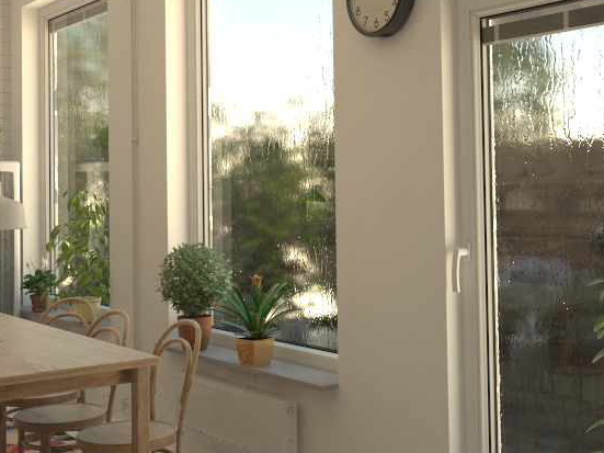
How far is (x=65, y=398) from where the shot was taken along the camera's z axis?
4.63 m

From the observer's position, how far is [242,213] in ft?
16.7

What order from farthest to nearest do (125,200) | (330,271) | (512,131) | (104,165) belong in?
(104,165), (125,200), (330,271), (512,131)

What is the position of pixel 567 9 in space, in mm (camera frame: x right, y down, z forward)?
(898, -733, 3211)

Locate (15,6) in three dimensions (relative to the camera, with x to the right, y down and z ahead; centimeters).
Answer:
(-216, -167, 736)

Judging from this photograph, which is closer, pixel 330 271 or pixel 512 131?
pixel 512 131

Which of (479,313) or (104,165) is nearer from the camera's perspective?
(479,313)

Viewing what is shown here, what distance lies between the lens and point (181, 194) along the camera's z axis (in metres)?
5.46

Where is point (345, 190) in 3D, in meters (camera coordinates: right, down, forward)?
(0.18, -0.15, 4.07)

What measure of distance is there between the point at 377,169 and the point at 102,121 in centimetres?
314

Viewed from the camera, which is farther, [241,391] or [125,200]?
[125,200]

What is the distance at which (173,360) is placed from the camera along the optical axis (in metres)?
5.39

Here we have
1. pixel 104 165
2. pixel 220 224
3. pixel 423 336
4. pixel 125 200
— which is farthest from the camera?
pixel 104 165

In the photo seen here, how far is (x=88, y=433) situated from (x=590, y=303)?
1982 millimetres

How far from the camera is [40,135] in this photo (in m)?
7.38

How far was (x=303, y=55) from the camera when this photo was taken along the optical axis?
4596 mm

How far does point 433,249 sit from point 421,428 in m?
0.68

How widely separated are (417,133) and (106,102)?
3.31 m

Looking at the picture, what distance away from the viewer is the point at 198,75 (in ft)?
17.7

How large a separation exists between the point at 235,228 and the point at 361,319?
4.41ft

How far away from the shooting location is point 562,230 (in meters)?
3.27

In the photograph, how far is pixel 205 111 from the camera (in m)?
5.39

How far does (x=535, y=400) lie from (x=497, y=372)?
0.20 m
